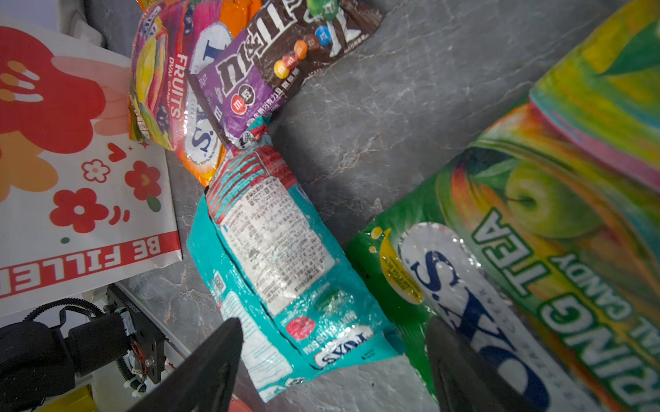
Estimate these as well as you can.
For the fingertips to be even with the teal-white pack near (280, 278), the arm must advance 2.8 cm.
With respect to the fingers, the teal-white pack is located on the left.
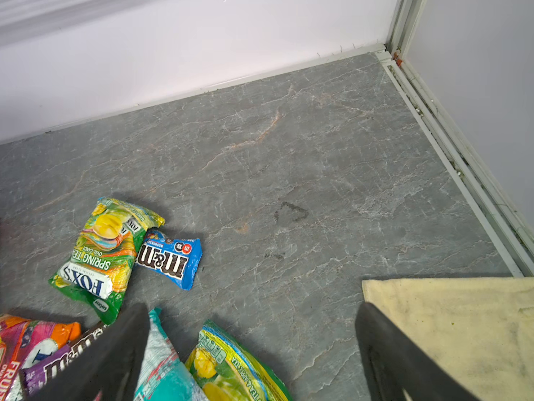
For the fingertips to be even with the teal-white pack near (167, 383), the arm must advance 6.9 cm.
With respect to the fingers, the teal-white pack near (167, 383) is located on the left.
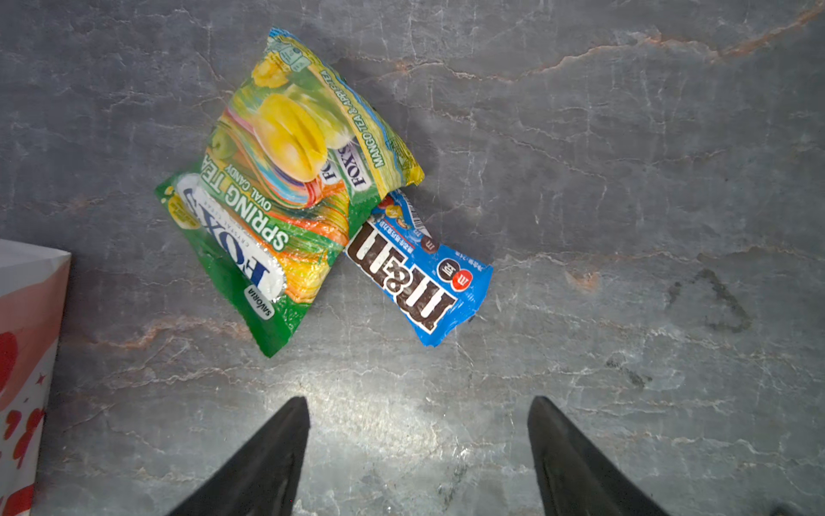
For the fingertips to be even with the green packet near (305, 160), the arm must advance 10.3 cm.
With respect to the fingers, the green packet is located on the left.
